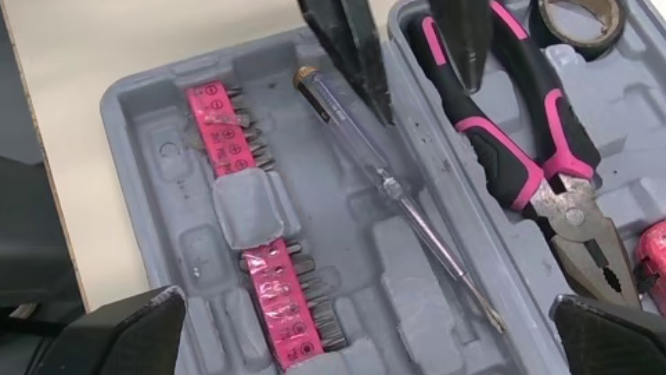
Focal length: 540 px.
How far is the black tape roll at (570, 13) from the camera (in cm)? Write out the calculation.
True span: about 4.3 cm
Edges: (532, 2), (622, 30)
Apparent span = sqrt((622 - 532)^2 + (30 - 2)^2) = 94 px
Depth = focal length * true span / apparent span = 540 * 4.3 / 94 = 24.7 cm
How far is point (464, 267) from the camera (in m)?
0.20
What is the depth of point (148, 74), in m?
0.22
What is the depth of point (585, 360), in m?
0.09
